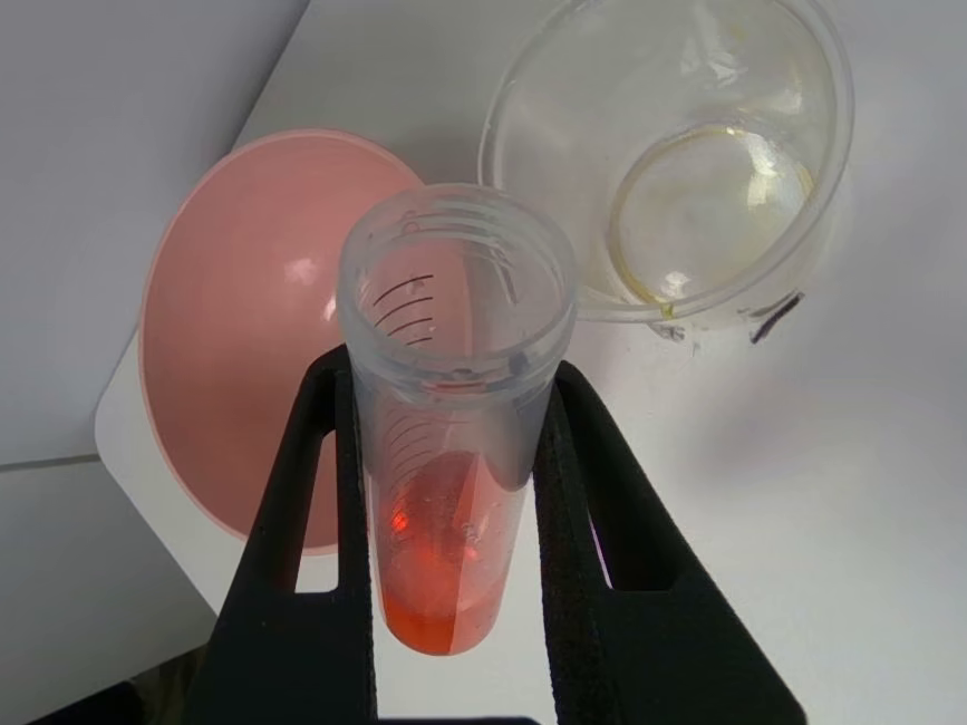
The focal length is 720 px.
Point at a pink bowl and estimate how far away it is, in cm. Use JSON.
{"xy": [240, 293], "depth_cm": 31.6}
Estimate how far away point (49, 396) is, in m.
0.391
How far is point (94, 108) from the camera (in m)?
0.298
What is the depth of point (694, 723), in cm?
6.4
